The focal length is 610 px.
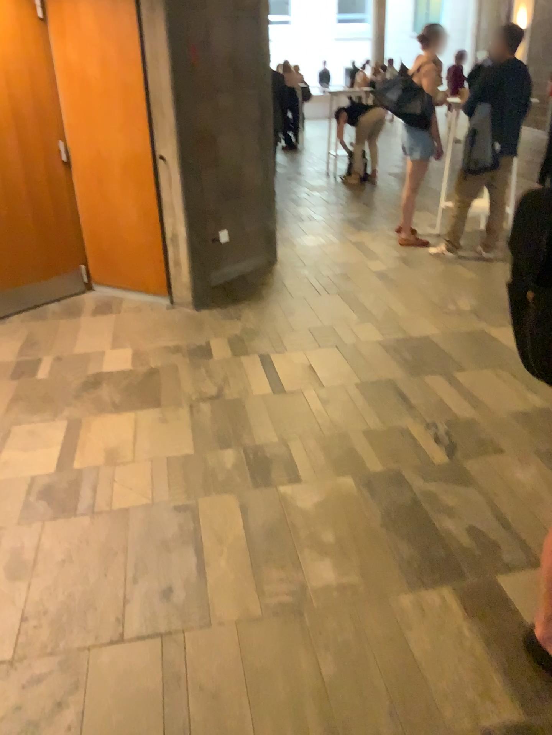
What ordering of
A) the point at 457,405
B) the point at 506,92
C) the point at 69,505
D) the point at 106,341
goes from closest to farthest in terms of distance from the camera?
the point at 69,505 < the point at 457,405 < the point at 106,341 < the point at 506,92

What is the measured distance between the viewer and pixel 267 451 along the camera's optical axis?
104 inches

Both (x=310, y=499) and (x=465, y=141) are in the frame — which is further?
(x=465, y=141)

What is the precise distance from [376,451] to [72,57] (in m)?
3.18

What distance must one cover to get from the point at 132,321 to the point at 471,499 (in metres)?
2.62

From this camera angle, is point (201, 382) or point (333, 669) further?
point (201, 382)

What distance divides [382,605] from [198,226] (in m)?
3.07

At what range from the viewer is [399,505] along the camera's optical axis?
7.51 feet

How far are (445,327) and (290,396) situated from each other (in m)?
1.33

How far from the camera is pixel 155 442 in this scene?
2.74 meters

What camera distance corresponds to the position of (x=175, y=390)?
126 inches

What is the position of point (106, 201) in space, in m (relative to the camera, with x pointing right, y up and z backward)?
(-1.17, 1.10, -4.25)

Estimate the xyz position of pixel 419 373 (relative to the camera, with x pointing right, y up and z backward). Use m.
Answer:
(0.78, -0.07, -3.31)

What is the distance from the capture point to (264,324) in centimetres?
405

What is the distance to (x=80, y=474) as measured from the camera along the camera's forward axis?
2527 millimetres

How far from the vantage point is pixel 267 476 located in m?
2.48

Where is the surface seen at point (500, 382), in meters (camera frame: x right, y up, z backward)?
(1.17, -0.12, -3.17)

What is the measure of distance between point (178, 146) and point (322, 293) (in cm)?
146

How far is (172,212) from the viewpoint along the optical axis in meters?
4.02

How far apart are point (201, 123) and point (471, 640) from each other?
3638 mm

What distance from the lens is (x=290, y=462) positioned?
257 cm

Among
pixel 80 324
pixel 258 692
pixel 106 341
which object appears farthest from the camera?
pixel 80 324

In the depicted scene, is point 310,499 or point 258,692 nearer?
point 258,692
